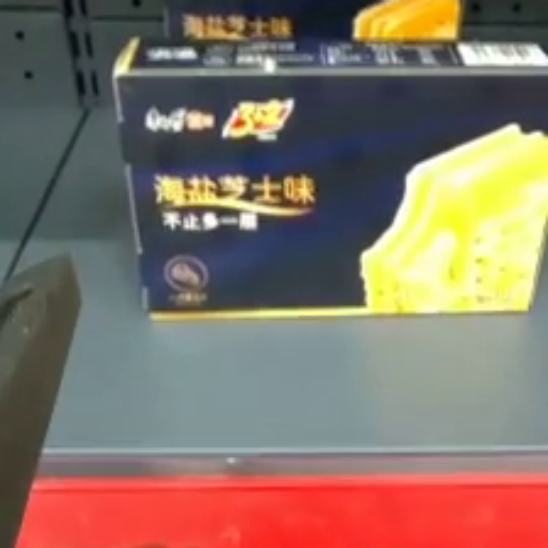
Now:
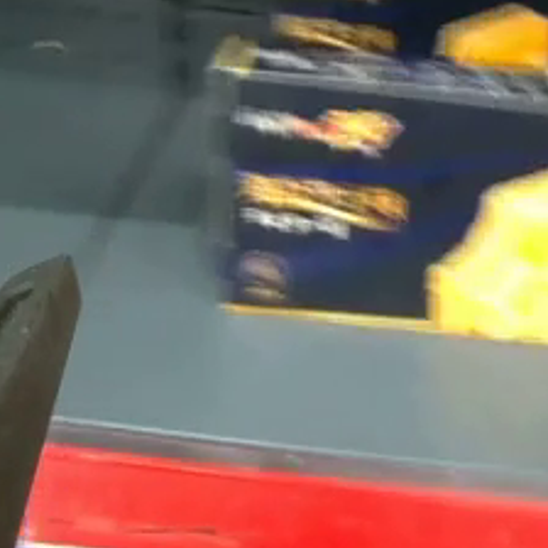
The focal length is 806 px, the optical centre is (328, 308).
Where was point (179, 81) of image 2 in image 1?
[80, 95]
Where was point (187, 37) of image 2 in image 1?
[84, 50]
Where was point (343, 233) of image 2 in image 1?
[254, 224]
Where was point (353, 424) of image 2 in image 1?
[299, 422]
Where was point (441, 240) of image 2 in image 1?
[370, 225]
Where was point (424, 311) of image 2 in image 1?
[362, 299]
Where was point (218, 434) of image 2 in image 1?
[160, 450]
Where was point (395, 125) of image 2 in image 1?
[301, 111]
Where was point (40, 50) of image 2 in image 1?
out of view
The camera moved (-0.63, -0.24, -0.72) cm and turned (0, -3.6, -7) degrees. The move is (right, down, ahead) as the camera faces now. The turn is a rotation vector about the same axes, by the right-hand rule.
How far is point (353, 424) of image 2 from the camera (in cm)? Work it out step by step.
In image 1: (299, 422)
Lens distortion: small
Without the rotation = (299, 422) rotated by (0, 3.6, 7) degrees = (336, 421)
Disparity in x = 336 − 353 = -17 px
Pixels from centre = 336 − 328 = 8 px
Depth = (focal length × move right − pixels from centre × move ahead) / disparity = (806 × (-0.63) − 8 × (-0.72)) / (-17) = (-507.78 − (-5.76)) / (-17) = -502.02 / (-17) = 29.5 cm
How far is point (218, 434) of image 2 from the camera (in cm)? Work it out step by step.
In image 1: (160, 450)
Lens distortion: small
Without the rotation = (160, 450) rotated by (0, 3.6, 7) degrees = (196, 430)
Disparity in x = 196 − 218 = -22 px
Pixels from centre = 196 − 328 = -132 px
Depth = (focal length × move right − pixels from centre × move ahead) / disparity = (806 × (-0.63) − (-132) × (-0.72)) / (-22) = (-507.78 − 95.04) / (-22) = -602.82 / (-22) = 27.4 cm
